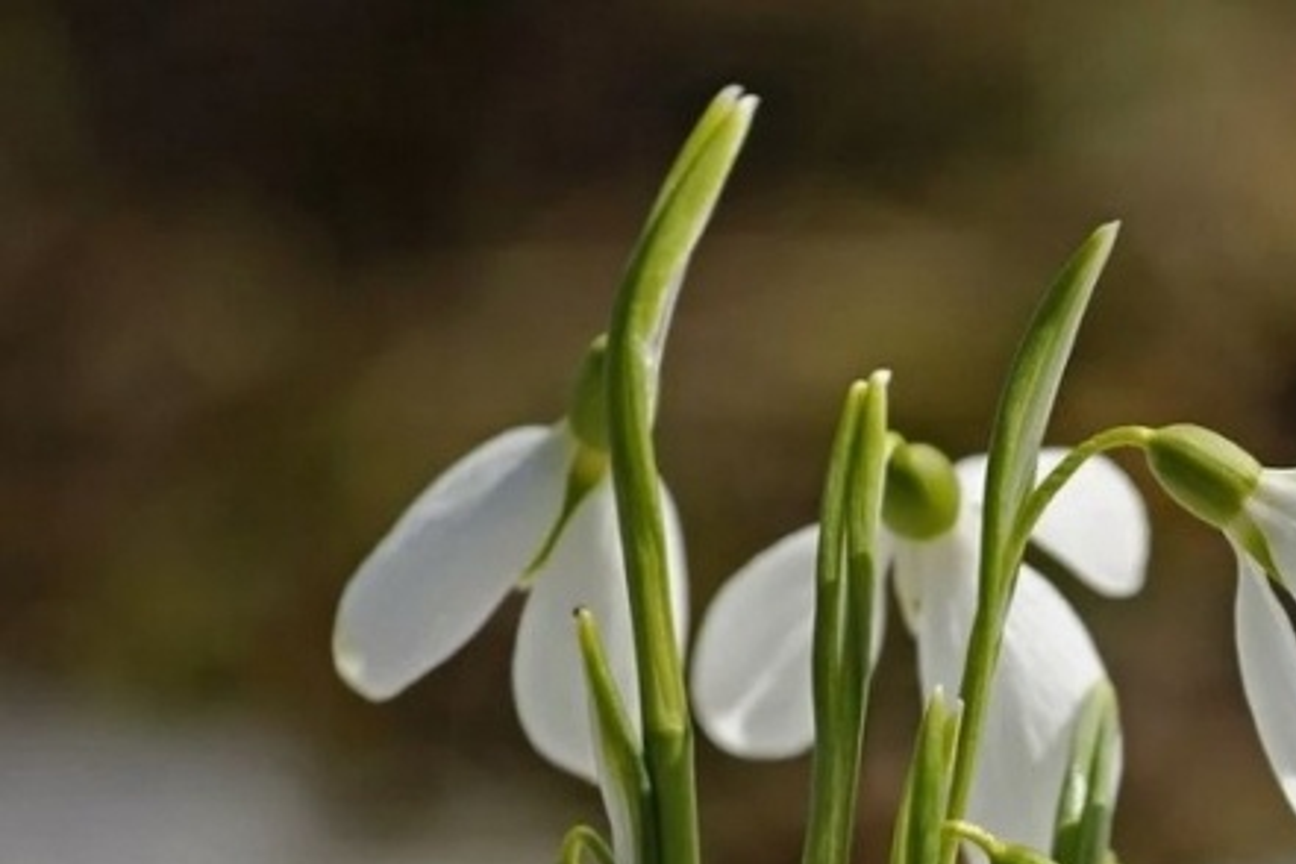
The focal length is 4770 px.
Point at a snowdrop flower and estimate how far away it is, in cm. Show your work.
Location: (936, 618)
Edge pixels: (695, 677), (1141, 583)
Size in pixels = sqrt((1141 - 695)^2 + (677 - 583)^2) = 456 px
Actual size ≈ 3.3 cm
Distance from the camera = focal length * actual size / size in pixels = 4770 * 3.3 / 456 = 34.5 cm
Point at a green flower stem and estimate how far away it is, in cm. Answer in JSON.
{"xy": [668, 715], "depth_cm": 31.9}
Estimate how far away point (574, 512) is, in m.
0.33
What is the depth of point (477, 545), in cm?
32.5
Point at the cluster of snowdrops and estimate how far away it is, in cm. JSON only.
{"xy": [962, 821], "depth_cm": 32.7}
